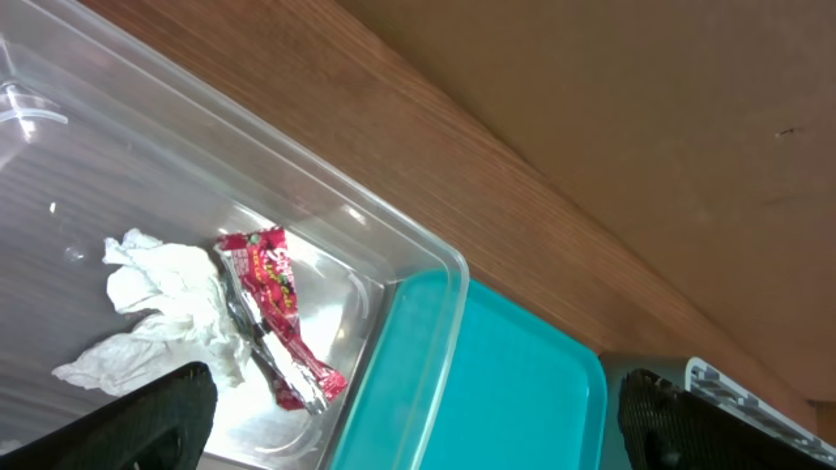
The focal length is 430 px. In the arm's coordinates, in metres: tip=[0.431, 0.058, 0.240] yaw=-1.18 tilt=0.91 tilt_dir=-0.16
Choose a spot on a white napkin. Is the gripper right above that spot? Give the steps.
White napkin: pixel (163, 281)
Spot straight below the gripper: (223, 365)
Offset right in the image ~ -0.042 m
Offset up in the image ~ 0.051 m
Image right, in the arm's axes = (cos(yaw), sin(yaw)) = (cos(-1.18), sin(-1.18)) = (0.381, -0.925)
Image up, in the arm's axes = (-sin(yaw), cos(yaw)) = (0.925, 0.381)
Move = offset right * image right + offset up * image up = -0.042 * (0.381, -0.925) + 0.051 * (0.925, 0.381) = (0.031, 0.058) m
Goal = tip + move = (0.431, 0.058) + (0.031, 0.058) = (0.462, 0.116) m
Length of the move = sqrt(0.031**2 + 0.058**2) = 0.066 m
Lined up (within 0.02 m)? 0.066 >= 0.02, so no
